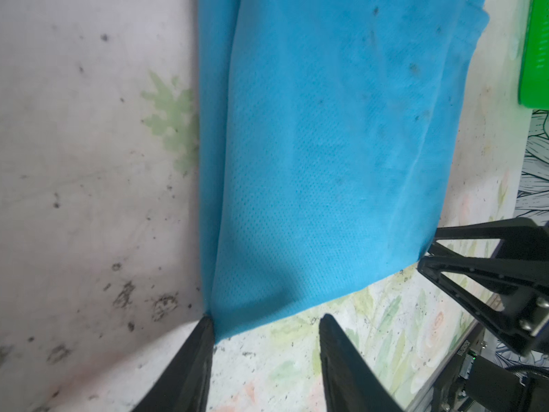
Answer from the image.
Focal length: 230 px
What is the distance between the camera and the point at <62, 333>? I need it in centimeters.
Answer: 7.7 cm or so.
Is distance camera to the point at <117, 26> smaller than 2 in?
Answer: No
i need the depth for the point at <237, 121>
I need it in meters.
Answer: 0.080 m.
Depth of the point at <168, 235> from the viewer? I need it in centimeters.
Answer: Roughly 9.2 cm.
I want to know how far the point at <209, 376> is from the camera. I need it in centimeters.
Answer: About 9.0 cm.
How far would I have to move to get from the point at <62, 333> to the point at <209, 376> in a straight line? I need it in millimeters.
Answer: Roughly 53 mm in a straight line.
